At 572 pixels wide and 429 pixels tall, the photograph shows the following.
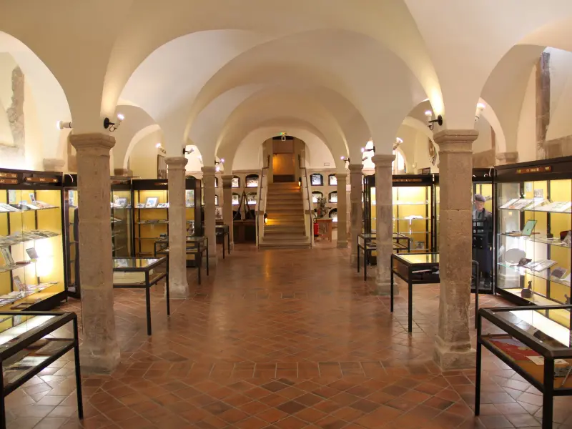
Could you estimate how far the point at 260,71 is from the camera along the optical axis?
29.9 ft

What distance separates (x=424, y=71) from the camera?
5344mm

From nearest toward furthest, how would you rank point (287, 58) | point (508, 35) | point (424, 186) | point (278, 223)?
point (508, 35)
point (287, 58)
point (424, 186)
point (278, 223)

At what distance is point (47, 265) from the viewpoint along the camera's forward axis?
7.94 meters

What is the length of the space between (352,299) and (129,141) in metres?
10.0

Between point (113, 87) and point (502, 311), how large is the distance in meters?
4.78

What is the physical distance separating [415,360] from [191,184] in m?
8.75

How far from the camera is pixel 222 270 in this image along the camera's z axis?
1170 centimetres

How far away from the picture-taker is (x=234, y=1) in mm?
5484

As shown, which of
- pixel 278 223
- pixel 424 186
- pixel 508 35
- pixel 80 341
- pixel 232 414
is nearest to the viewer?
pixel 232 414

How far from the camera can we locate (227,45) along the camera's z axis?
6914 millimetres

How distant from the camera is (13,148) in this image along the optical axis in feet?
28.9

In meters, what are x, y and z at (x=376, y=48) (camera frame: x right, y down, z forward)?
(1.50, -2.76, 7.25)

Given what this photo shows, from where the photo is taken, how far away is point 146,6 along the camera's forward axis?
4.93 meters

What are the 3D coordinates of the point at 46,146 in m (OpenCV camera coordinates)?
(-5.21, -1.47, 9.49)

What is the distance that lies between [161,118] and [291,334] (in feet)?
15.9

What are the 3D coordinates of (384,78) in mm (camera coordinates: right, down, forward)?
(1802, -2497, 8016)

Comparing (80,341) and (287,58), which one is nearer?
(80,341)

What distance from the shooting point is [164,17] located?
5312mm

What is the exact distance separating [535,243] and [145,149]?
15761 millimetres

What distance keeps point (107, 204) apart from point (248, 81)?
5.50m

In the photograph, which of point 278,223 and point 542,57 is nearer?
point 542,57

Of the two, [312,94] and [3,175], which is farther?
[312,94]
